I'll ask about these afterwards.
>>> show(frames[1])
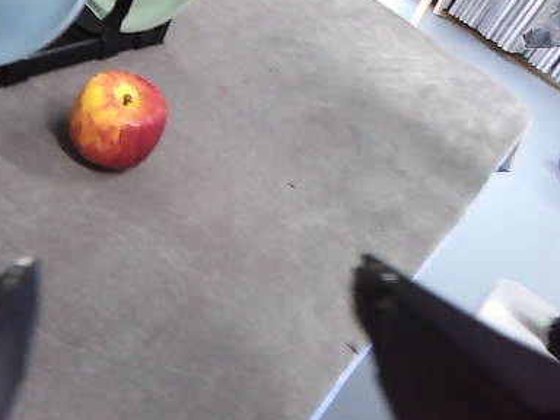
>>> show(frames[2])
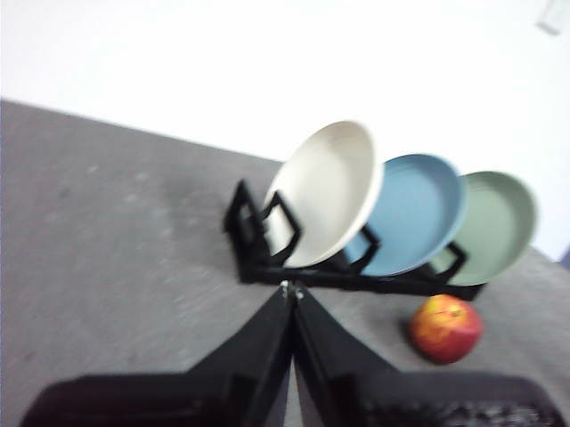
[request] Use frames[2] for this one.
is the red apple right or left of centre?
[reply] right
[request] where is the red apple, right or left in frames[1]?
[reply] left
